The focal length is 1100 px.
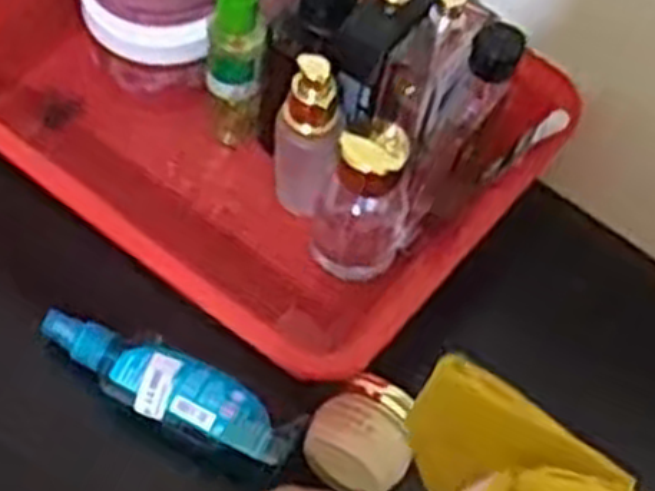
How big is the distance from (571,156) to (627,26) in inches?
2.89

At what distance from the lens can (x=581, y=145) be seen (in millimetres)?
632

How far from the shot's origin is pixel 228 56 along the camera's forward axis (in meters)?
0.60

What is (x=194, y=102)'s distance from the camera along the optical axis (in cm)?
65.9

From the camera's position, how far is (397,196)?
605 mm

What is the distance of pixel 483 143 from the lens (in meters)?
0.58

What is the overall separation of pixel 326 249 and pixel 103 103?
0.16m

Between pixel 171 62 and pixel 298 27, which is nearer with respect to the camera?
pixel 298 27

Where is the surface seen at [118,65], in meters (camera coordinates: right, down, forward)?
(-0.122, -0.104, 0.638)

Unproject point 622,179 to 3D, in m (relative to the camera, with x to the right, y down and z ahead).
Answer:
(0.158, -0.034, 0.625)

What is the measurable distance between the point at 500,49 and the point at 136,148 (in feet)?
0.72

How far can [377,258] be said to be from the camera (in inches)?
24.07

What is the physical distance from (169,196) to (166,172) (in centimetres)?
1.8

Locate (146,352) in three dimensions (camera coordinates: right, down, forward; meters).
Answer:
(-0.091, 0.054, 0.541)

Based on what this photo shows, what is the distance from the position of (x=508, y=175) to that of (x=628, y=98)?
101 millimetres

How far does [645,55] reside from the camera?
606 mm

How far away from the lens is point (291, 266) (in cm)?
61.6

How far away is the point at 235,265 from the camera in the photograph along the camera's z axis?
2.014 feet

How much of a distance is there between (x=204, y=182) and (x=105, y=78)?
0.08 metres
